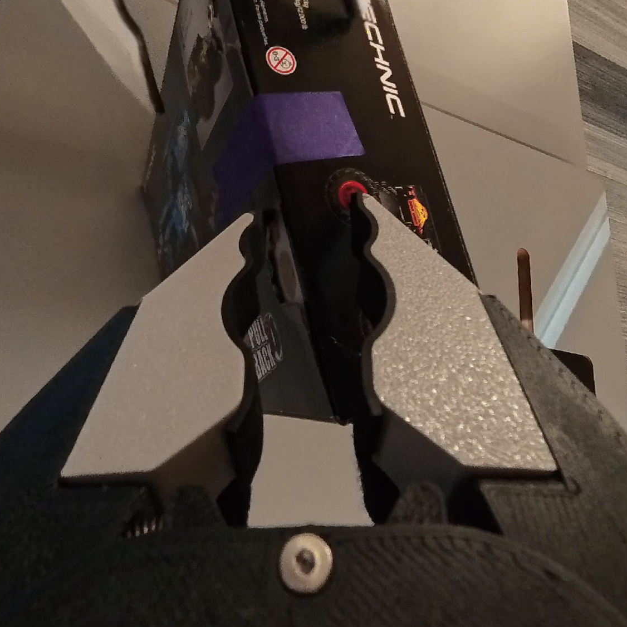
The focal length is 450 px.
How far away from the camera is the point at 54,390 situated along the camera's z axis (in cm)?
7.9

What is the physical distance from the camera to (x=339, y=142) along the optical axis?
14.8cm

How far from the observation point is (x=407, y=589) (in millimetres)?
53

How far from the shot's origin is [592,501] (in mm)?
64

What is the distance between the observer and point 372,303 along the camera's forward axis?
0.106 meters

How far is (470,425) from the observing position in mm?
73

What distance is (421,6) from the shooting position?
0.603 metres

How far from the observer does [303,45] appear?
148mm

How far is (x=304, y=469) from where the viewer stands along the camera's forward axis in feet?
1.326
